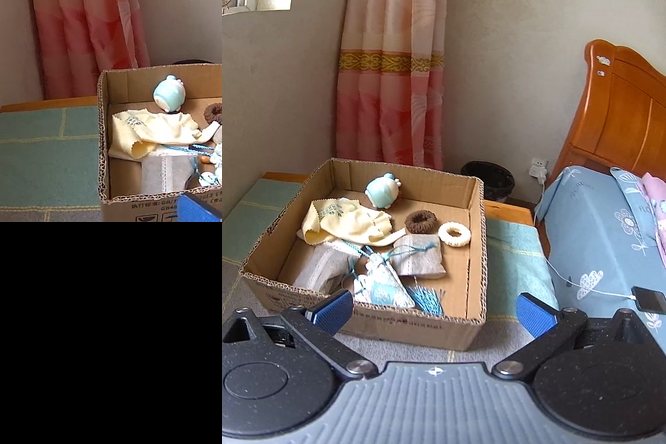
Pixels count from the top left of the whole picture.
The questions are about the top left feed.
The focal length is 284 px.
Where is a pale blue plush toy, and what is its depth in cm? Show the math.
Position in the image: (169, 98)
Edges: (159, 82), (182, 105)
Apparent size = sqrt((182 - 159)^2 + (105 - 82)^2) = 33 px
Actual size: about 4.8 cm
Depth = focal length * actual size / apparent size = 284 * 4.8 / 33 = 41.3 cm
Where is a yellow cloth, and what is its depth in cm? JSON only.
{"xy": [151, 131], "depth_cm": 36.4}
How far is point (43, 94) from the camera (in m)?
0.93
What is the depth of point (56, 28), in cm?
80.9
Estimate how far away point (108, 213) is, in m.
0.24
